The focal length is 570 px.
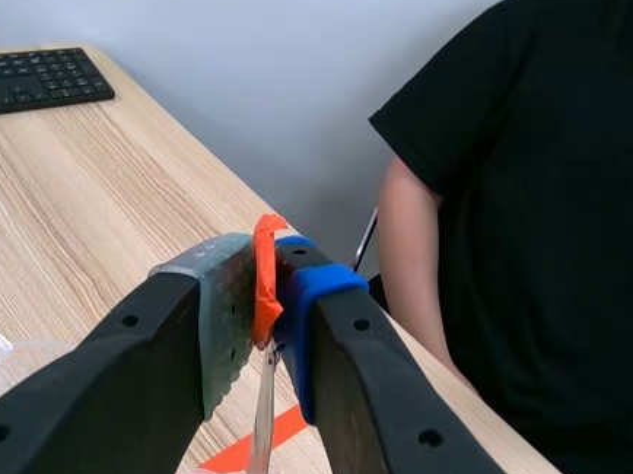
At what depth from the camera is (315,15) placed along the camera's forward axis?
826mm

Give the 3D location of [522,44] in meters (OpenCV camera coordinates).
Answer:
(0.230, -0.215, 0.635)

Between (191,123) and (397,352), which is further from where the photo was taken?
(191,123)

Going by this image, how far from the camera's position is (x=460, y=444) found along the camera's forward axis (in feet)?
0.210

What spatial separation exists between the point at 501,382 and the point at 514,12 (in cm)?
43.3

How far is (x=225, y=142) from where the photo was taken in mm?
953

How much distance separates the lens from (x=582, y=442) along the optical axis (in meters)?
0.691

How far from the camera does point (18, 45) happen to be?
842 mm

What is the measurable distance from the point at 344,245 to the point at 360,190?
0.429 feet

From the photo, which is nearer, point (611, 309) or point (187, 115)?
point (611, 309)

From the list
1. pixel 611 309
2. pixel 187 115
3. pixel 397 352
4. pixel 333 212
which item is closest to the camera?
pixel 397 352

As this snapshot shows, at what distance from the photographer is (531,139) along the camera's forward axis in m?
0.633

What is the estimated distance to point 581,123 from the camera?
606 millimetres

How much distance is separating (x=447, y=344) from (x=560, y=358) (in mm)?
134

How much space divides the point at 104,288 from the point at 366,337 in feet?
1.535

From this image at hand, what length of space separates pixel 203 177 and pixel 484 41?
36.2cm

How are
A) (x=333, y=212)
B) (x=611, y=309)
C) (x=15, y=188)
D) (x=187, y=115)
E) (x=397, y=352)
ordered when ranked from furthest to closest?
(x=333, y=212), (x=187, y=115), (x=611, y=309), (x=15, y=188), (x=397, y=352)

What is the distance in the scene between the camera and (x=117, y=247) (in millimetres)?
552

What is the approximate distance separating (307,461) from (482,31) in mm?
514

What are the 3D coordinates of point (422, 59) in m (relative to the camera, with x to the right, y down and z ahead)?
(0.160, -0.271, 0.870)

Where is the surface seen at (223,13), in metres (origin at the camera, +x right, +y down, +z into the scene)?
(-0.133, -0.321, 0.822)

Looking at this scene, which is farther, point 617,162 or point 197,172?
point 197,172

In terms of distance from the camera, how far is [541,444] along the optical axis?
686 millimetres
